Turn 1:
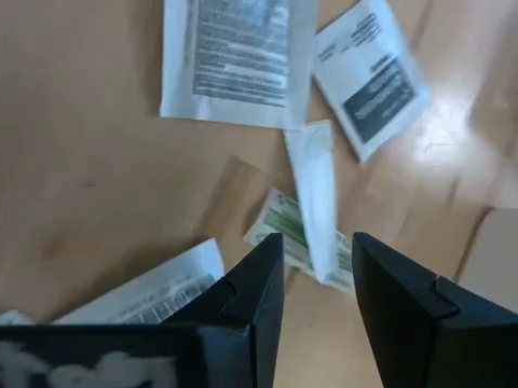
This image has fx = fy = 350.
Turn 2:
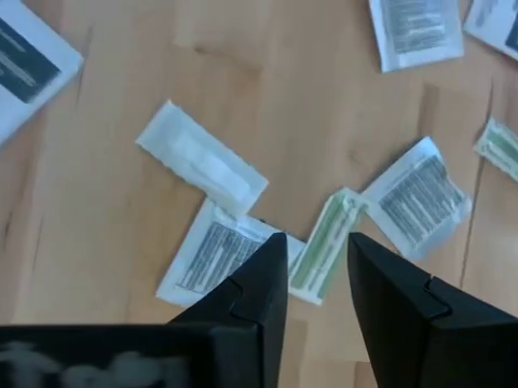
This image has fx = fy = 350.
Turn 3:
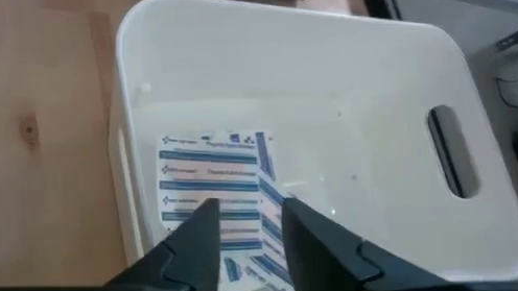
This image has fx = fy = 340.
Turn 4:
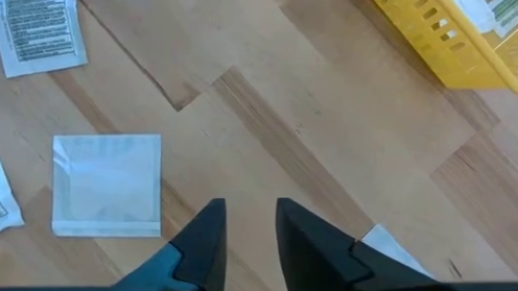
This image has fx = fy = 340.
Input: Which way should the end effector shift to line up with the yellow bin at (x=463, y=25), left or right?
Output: right
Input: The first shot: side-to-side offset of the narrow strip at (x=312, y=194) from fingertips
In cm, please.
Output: 0.3 centimetres left
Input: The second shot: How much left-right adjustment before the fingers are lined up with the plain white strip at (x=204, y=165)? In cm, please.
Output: 5.1 centimetres left
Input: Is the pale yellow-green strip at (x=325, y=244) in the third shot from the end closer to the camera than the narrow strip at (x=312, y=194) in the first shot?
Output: nope
